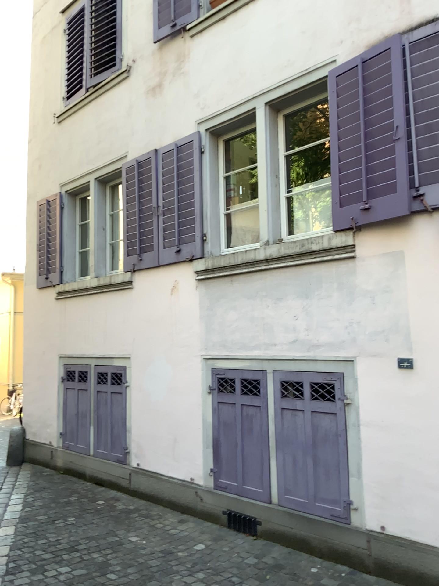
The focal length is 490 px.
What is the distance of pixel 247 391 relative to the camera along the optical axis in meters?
4.53

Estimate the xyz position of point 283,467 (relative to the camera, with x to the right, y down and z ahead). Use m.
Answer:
(0.55, 1.52, 4.21)

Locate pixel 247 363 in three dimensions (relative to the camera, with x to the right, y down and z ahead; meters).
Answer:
(0.25, 0.68, 4.53)

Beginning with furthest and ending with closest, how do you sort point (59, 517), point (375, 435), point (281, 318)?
1. point (59, 517)
2. point (281, 318)
3. point (375, 435)

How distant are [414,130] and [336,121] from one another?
26.6 inches

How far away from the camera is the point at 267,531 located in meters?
4.23

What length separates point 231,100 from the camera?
4.85 m

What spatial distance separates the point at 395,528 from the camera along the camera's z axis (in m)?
3.47

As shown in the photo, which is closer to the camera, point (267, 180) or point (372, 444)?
point (372, 444)

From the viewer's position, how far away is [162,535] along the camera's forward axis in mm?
4289

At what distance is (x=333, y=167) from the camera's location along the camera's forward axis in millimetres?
3945

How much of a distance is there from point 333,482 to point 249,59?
3.92 m

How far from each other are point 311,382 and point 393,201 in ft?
5.22

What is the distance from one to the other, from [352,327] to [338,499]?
4.45 ft

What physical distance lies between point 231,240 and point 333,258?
119cm

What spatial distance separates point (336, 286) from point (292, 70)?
196 centimetres

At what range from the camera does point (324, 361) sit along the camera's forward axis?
13.0ft

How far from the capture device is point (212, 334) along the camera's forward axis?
484 centimetres

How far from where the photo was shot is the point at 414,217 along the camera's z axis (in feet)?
11.5

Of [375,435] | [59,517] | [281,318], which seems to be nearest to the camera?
[375,435]

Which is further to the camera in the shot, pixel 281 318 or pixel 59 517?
pixel 59 517

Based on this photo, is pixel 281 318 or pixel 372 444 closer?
pixel 372 444

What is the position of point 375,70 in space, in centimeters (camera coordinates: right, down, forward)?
(116, -166, 366)
